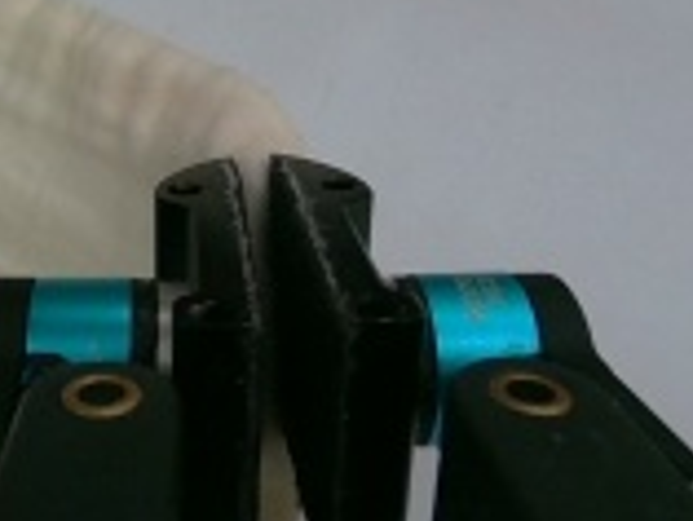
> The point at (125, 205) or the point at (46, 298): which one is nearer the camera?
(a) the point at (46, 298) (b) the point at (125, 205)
a
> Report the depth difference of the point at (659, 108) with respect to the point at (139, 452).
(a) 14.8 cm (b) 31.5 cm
a
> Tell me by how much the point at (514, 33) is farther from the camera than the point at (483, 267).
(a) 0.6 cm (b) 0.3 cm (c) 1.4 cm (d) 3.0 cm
d
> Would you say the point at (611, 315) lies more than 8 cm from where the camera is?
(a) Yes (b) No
a
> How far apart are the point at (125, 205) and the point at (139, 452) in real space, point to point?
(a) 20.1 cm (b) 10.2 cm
b
